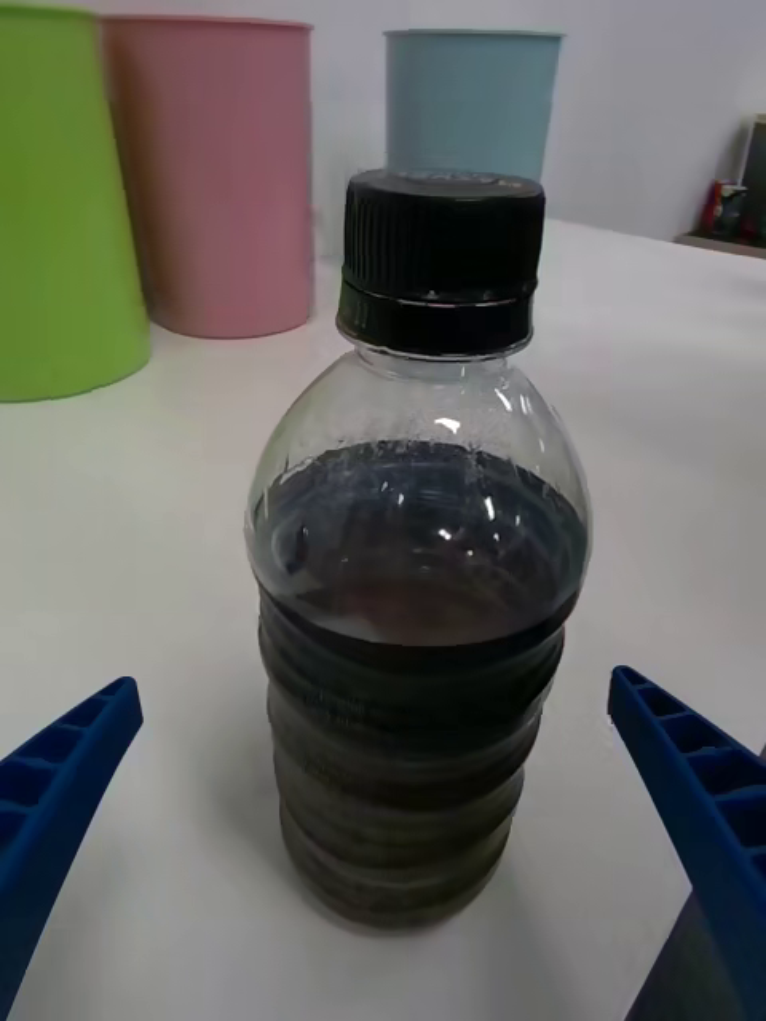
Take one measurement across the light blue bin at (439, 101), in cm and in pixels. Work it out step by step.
Actual span ≈ 14.8 cm
Opposite edges: (386, 95), (550, 107)
Span in pixels = √((550 − 386)² + (107 − 95)²) = 164 px
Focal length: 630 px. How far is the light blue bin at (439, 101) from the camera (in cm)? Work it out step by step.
Depth = focal length × actual span ÷ span in pixels = 630 × 14.8 ÷ 164 = 56.9 cm
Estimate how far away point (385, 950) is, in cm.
16.9
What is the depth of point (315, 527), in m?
0.10
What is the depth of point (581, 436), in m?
0.40
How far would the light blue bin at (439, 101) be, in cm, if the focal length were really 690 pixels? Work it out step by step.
Depth = focal length × actual span ÷ span in pixels = 690 × 14.8 ÷ 164 = 62.3 cm
